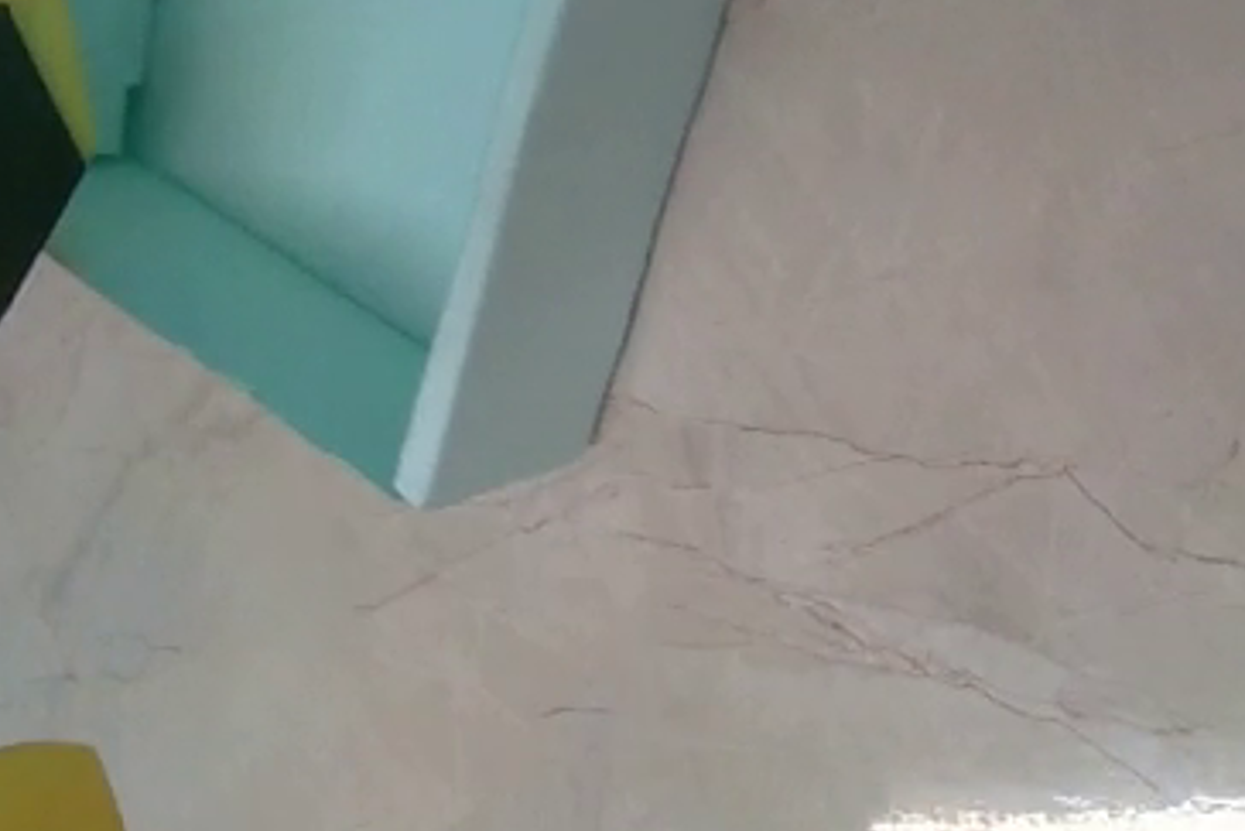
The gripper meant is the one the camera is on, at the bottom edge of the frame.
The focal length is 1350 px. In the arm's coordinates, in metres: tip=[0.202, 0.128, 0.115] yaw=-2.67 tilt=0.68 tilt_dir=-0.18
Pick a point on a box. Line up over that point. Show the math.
Box: pixel (405, 5)
Going straight down, the gripper lands at: (1202, 515)
Error right in the image ≈ -0.146 m
Error up in the image ≈ 0.080 m
Image right, in the arm's axes = (cos(yaw), sin(yaw)) = (cos(-2.67), sin(-2.67)) = (-0.891, -0.454)
Image up, in the arm's axes = (-sin(yaw), cos(yaw)) = (0.454, -0.891)
Move = error right · image right + error up · image up = -0.146 · (-0.891, -0.454) + 0.080 · (0.454, -0.891) = (0.166, -0.005) m
New position = tip + move = (0.202, 0.128) + (0.166, -0.005) = (0.368, 0.123) m
Length of the move = √(0.166² + (-0.005)²) = 0.166 m
Lined up to begin with (within 0.02 m)? 0.166 ≥ 0.02, so no
